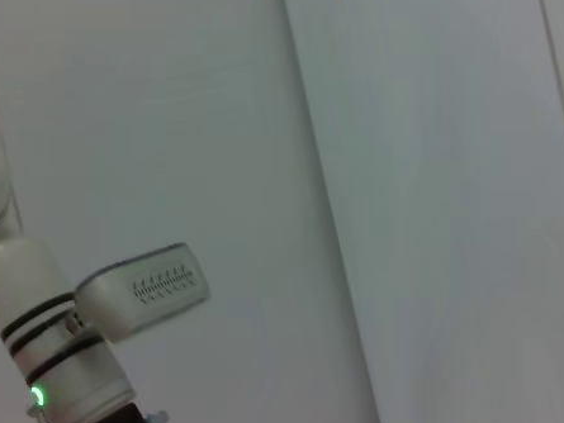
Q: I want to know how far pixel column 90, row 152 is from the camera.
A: around 85.3 centimetres
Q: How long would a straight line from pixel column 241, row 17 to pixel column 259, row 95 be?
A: around 9.5 centimetres
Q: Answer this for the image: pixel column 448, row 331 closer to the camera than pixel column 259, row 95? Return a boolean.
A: true
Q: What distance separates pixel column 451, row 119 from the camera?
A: around 71.7 centimetres
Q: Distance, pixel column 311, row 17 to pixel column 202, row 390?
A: around 45.5 centimetres
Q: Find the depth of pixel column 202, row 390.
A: around 90.1 centimetres
